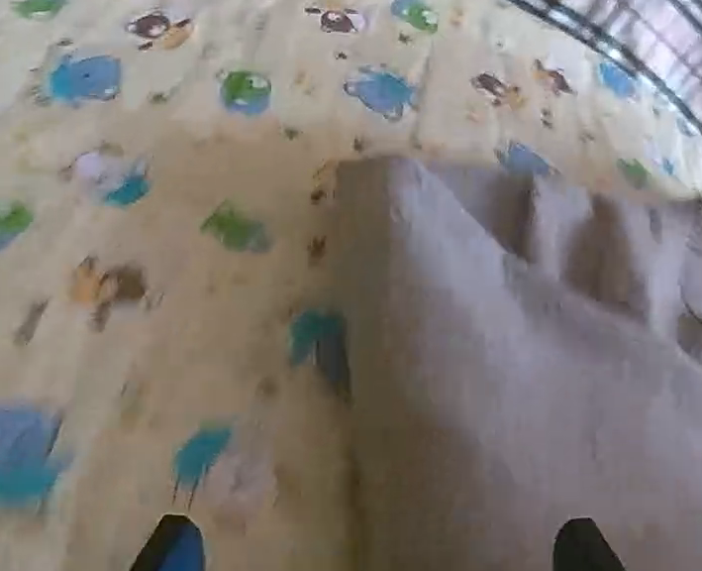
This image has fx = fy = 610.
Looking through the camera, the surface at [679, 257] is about 274 millimeters away.
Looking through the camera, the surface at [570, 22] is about 360 millimeters away.
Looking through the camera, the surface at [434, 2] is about 320 millimeters away.
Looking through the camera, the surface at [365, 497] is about 164 millimeters away.
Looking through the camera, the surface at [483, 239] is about 220 millimeters away.
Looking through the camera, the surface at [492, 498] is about 153 millimeters away.
